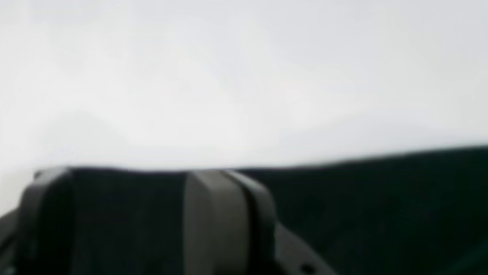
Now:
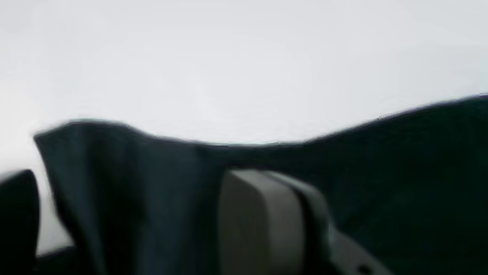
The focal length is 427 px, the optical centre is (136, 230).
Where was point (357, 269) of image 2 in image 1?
on the gripper
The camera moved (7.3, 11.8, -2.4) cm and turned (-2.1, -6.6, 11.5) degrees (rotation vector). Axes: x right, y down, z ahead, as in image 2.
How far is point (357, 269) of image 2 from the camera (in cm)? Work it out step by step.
Same point in image 1: it moves with the camera, so can't triangulate
Depth ~ 8.0 cm
